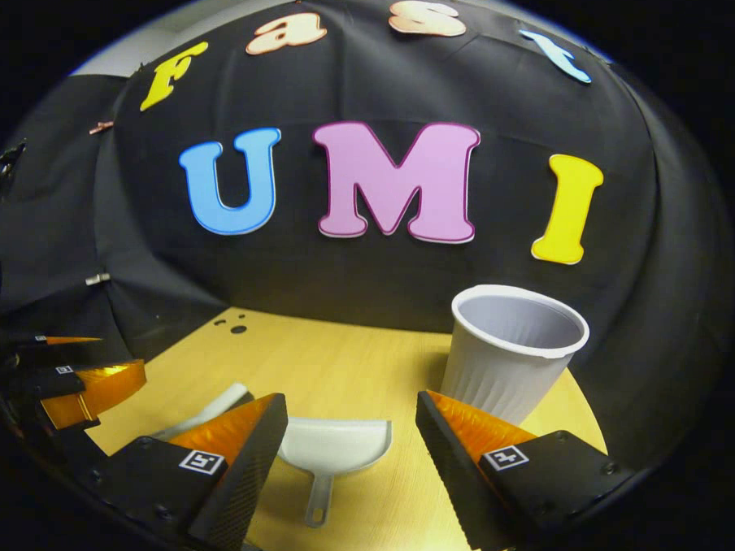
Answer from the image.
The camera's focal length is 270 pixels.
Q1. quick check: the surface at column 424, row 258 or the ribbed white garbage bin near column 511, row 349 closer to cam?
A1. ribbed white garbage bin near column 511, row 349

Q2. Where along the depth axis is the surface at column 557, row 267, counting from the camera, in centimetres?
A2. 45.0

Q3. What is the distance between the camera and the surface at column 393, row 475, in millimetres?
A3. 241

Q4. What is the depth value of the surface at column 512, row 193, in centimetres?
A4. 40.1

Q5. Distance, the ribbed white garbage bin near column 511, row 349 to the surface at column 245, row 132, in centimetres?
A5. 60.5

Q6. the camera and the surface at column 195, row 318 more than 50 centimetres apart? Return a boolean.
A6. true

